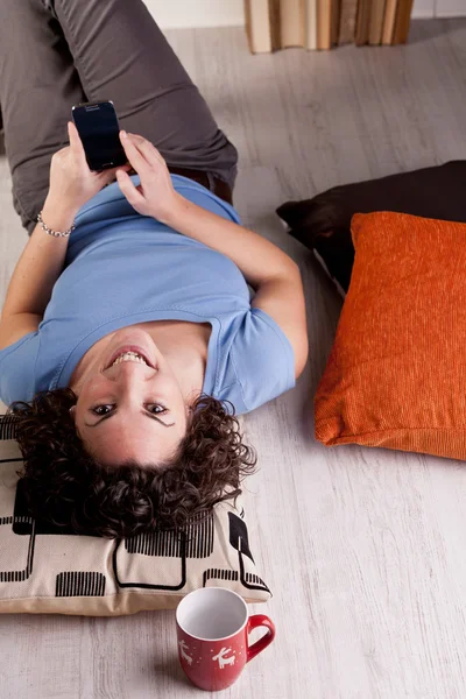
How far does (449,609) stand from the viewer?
1.47 meters

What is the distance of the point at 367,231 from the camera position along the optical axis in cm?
189

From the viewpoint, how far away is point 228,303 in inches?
66.4

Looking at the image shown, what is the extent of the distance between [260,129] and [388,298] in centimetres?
107

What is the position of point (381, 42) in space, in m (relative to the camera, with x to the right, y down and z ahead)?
(0.49, -1.01, 2.96)

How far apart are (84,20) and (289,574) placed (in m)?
1.28

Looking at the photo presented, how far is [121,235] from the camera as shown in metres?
1.80

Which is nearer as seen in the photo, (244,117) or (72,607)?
(72,607)

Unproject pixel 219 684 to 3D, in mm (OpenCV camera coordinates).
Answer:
(-20, 504, 1353)

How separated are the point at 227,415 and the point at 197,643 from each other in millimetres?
437

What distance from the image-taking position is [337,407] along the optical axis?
66.2 inches

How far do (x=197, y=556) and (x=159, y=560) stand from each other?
61mm

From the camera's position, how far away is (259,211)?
2.35 m

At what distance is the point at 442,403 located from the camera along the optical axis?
162cm

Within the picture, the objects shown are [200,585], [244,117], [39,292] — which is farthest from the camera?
[244,117]

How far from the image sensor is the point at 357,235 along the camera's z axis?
6.30 ft

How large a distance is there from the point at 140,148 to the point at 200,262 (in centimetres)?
25

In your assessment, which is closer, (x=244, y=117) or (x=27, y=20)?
(x=27, y=20)

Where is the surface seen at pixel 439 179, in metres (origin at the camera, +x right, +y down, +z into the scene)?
(0.48, -0.40, 2.10)

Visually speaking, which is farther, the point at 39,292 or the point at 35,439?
the point at 39,292

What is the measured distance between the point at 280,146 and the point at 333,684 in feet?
5.33

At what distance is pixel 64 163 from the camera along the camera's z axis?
5.65 ft

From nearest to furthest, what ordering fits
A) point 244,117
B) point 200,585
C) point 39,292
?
point 200,585, point 39,292, point 244,117
